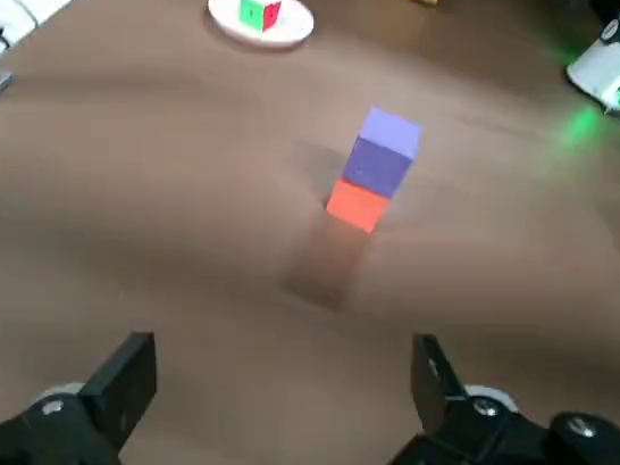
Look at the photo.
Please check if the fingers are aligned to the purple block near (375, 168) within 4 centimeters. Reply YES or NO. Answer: NO
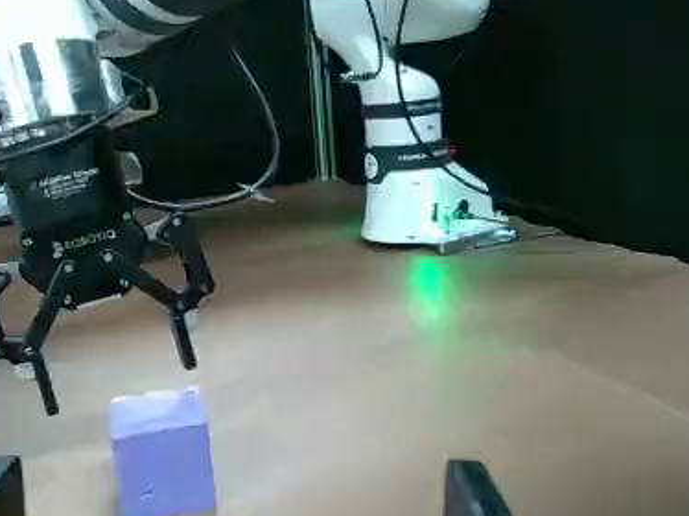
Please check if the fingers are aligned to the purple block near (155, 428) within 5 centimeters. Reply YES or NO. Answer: NO
